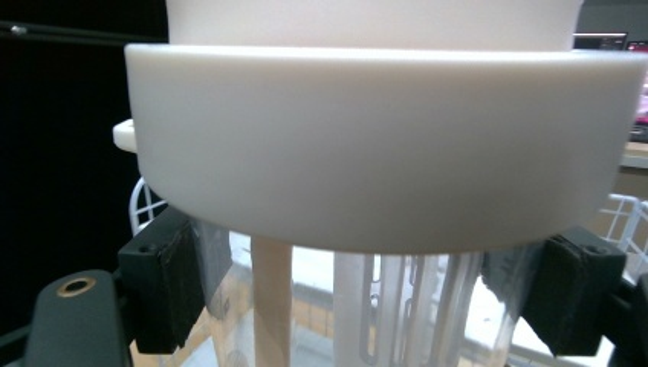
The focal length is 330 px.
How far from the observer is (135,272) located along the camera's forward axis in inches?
2.66

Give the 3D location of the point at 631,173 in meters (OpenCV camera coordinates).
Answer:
(1.161, -0.036, 1.241)

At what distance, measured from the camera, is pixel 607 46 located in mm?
1471

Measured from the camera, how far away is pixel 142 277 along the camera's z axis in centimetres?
6.8

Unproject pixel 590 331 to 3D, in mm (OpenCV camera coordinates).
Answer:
(58, 32, 72)

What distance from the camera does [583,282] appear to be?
0.220 ft

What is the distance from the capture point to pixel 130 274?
68 mm

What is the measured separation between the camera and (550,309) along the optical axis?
74 millimetres

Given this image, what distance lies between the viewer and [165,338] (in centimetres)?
7.3

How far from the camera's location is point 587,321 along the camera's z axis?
0.071 metres

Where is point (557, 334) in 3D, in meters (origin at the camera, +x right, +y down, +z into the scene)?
(0.052, 0.034, 0.073)

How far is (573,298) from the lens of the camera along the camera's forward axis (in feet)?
0.227
